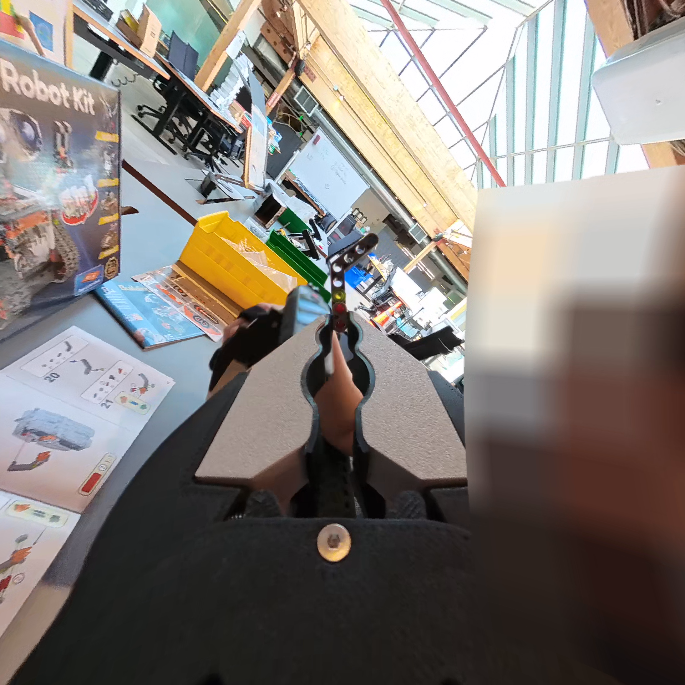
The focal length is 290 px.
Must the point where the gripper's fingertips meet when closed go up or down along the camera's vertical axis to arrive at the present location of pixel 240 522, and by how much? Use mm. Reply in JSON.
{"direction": "down", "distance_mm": 48}

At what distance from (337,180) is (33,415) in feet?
13.177

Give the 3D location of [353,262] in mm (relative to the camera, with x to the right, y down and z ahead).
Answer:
(5, -40, 143)

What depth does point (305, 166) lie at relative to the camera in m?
3.581

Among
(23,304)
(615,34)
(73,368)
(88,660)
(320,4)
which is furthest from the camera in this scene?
(320,4)

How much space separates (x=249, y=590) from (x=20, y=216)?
1.151 ft

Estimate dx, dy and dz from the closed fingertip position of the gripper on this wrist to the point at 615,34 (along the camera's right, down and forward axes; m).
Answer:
(1.672, -1.873, 1.606)

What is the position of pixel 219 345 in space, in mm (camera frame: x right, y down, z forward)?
(-221, 5, 514)

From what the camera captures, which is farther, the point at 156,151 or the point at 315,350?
the point at 156,151

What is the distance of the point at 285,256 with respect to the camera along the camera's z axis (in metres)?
0.923

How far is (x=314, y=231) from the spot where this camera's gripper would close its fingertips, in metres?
1.585

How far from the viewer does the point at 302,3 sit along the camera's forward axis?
4.645 m

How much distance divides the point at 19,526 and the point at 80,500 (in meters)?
0.041

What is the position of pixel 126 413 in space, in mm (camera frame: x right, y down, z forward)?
(-235, 77, 313)

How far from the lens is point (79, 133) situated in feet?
0.912

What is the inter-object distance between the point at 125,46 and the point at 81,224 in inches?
105.03

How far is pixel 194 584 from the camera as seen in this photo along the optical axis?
0.149ft

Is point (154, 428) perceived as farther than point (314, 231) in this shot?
No

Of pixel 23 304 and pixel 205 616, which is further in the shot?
pixel 23 304

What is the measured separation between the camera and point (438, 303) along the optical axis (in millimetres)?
4337

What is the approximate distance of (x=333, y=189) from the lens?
370.9 centimetres

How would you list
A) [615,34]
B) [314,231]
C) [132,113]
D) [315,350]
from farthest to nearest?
[132,113] → [615,34] → [314,231] → [315,350]

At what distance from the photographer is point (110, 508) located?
9.79 inches

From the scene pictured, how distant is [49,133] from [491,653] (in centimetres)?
40.7

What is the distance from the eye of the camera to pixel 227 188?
136.4 centimetres

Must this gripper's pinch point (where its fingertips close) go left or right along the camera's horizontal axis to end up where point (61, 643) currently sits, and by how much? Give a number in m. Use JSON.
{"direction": "left", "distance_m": 0.041}
